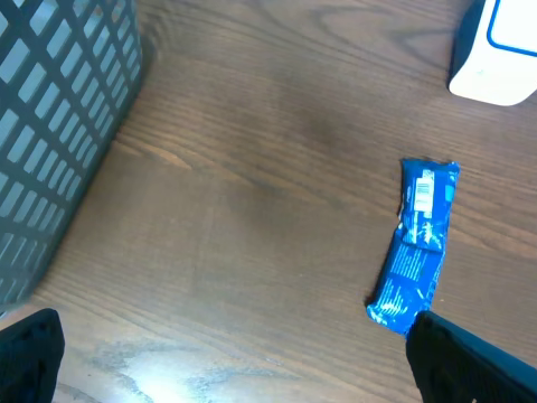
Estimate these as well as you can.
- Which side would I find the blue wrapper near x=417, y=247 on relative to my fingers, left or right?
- Right
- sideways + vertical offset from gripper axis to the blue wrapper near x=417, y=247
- Right by 0.192 m, down by 0.136 m
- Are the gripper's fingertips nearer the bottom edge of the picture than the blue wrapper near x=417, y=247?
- Yes
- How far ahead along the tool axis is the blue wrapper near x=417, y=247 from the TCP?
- 0.246 m
